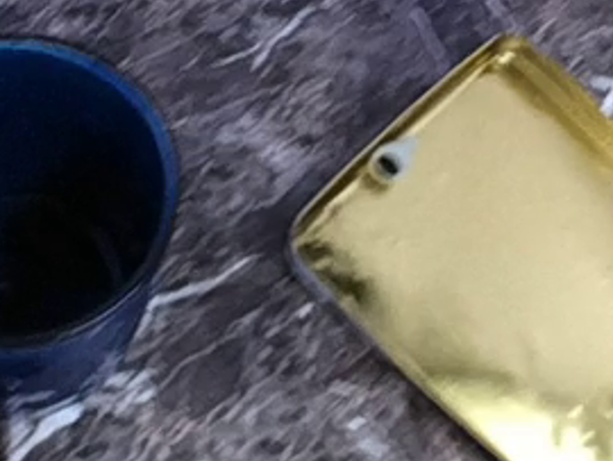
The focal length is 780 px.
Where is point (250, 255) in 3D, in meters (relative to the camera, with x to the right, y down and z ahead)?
(-0.020, 0.009, 0.286)

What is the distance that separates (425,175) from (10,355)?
0.202 meters

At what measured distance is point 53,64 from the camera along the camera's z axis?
0.204m

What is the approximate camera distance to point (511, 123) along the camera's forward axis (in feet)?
1.144

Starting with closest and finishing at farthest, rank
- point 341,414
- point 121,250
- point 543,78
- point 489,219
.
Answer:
1. point 121,250
2. point 341,414
3. point 489,219
4. point 543,78

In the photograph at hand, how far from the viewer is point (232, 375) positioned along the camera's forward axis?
26.3 centimetres

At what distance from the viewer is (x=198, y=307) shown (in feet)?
0.889

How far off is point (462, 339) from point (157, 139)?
0.150 m

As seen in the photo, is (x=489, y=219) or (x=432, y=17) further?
(x=432, y=17)

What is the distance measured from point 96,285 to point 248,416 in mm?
67

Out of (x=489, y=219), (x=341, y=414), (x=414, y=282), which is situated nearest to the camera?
(x=341, y=414)

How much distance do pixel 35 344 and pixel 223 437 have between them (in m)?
0.103

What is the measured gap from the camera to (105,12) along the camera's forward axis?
31.7 cm

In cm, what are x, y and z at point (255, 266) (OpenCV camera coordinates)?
(-1.9, 1.3, 28.4)

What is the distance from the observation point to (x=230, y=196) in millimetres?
294

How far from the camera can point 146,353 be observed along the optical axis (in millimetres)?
258

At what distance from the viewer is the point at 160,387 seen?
0.835 ft

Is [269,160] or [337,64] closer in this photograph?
[269,160]

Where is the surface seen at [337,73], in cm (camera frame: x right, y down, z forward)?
(1.3, -6.8, 33.7)

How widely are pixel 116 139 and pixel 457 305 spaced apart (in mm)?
149

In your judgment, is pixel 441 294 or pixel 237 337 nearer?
pixel 237 337

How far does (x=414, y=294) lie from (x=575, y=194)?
10.2cm

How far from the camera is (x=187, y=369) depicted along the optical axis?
260mm
